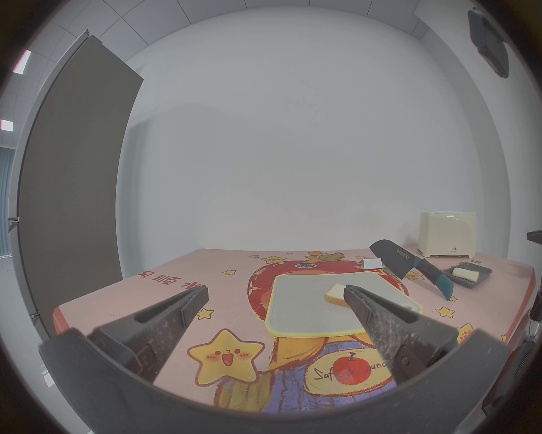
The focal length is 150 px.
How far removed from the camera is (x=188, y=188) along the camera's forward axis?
27.01 inches

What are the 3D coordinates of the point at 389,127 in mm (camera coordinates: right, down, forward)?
(715, -531, 655)

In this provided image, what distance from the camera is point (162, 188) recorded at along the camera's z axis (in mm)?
698

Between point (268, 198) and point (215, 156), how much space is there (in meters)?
0.355

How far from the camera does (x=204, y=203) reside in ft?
2.203

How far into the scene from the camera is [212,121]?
0.724 m

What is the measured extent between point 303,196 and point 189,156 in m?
0.632

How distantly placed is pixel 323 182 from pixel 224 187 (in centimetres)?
46.4

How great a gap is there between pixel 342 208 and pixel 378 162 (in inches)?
13.82

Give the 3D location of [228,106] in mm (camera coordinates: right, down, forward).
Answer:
(-241, -630, 712)

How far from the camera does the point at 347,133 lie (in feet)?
2.224

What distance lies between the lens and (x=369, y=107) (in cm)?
66.3

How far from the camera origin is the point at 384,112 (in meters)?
0.656

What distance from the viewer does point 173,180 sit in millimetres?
698

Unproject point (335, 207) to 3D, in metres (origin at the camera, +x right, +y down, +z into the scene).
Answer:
(0.291, -0.040, 0.635)

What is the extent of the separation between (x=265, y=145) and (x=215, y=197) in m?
0.354

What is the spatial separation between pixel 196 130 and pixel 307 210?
75.4cm

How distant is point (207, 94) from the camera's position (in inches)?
28.30
